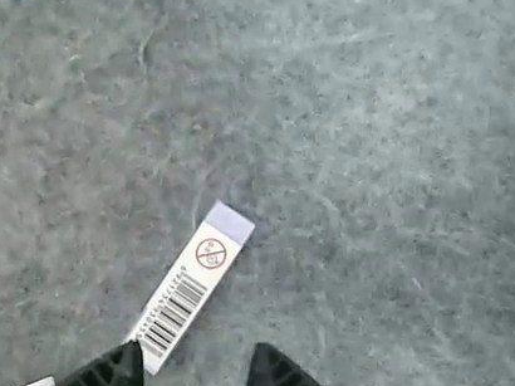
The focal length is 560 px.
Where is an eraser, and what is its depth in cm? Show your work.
Pixel: (187, 291)
Opposite edges: (166, 273), (206, 301)
Size in the image = √((206 − 166)² + (301 − 273)²) = 49 px
Actual size ≈ 1.8 cm
Distance from the camera = focal length × actual size / size in the image = 560 × 1.8 / 49 = 20.6 cm
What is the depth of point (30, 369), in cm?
20.9
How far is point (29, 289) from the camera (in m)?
0.212
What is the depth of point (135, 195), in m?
0.209
